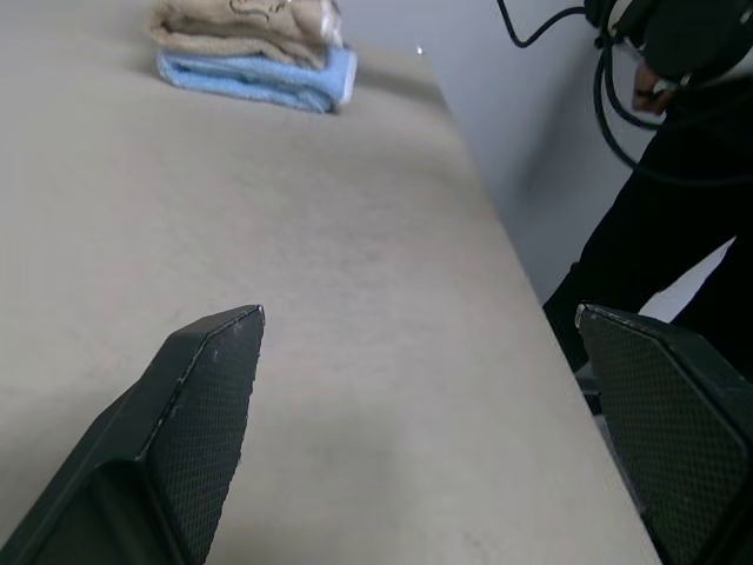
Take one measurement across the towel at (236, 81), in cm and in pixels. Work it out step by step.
Physical size ~ 16.0 cm
Opposite edges: (171, 83), (354, 78)
Apparent size = sqrt((354 - 171)**2 + (83 - 78)**2) = 183 px
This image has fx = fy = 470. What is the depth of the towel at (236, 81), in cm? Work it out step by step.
Distance from the camera = focal length * physical size / apparent size = 470 * 16.0 / 183 = 41.1 cm
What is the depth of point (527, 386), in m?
0.22
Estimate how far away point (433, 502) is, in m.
0.16
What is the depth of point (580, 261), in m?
0.84
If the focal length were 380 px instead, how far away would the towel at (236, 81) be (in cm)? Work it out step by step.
Distance from the camera = focal length * physical size / apparent size = 380 * 16.0 / 183 = 33.2 cm
